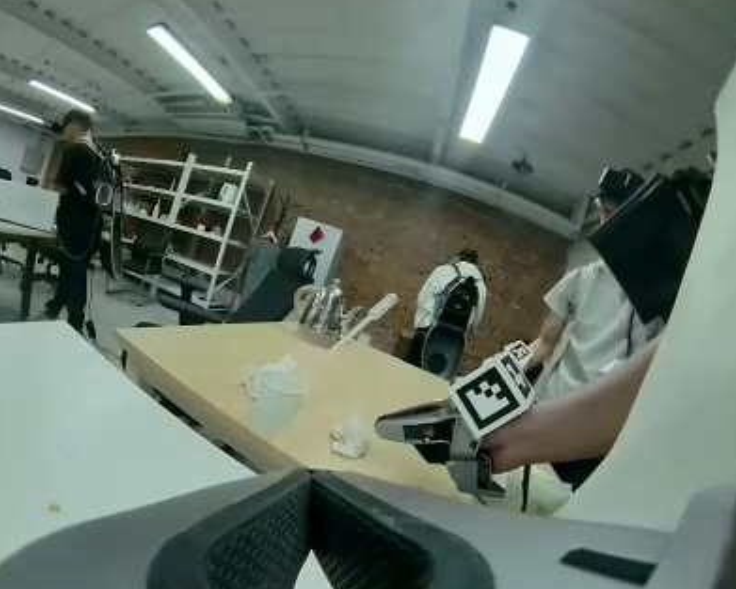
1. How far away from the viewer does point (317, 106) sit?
Approx. 10.4ft
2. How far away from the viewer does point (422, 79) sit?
Approx. 7.7ft
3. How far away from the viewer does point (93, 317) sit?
Approx. 5.8ft
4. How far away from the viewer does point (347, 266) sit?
Approx. 11.9ft
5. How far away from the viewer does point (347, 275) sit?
Approx. 11.9ft
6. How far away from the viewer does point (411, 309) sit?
Approx. 11.6ft
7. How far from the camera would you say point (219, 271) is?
Approx. 11.0ft
